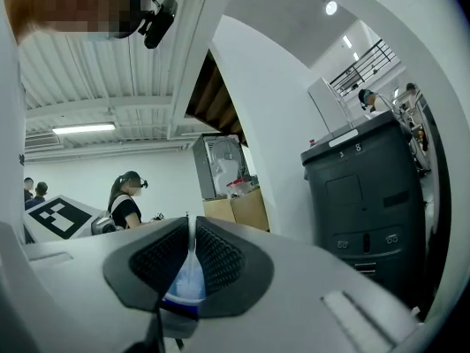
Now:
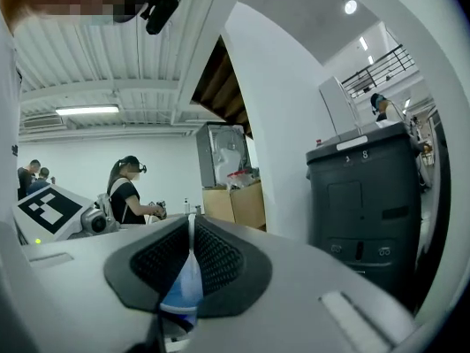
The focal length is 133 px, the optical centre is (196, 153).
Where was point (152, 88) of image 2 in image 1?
[146, 104]
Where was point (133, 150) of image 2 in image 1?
[132, 166]
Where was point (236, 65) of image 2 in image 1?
[226, 76]
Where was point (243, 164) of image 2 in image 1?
[241, 173]
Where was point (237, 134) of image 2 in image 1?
[232, 143]
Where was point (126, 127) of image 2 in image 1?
[123, 144]
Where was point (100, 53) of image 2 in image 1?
[94, 72]
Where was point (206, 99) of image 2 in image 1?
[200, 112]
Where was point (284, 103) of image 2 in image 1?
[275, 109]
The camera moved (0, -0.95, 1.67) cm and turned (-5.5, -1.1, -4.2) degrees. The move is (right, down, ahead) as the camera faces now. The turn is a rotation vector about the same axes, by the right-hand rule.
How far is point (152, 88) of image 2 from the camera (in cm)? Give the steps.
Same point in image 1: (146, 104)
Lens distortion: too large to triangulate
Depth ≈ 180.9 cm
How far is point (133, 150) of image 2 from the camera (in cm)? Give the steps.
Same point in image 1: (132, 166)
Lens distortion: small
Corrected for the turn = (132, 166) rotated by (5.5, 1.1, 4.2) degrees = (135, 149)
Shift in x = 135 - 133 = 2 px, too small to triangulate
Depth ≈ 297.3 cm
